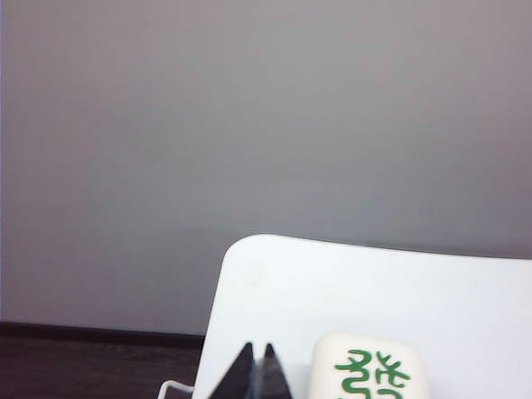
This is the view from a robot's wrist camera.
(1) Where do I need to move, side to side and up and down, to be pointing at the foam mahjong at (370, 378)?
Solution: Just 0.058 metres right and 0.164 metres down.
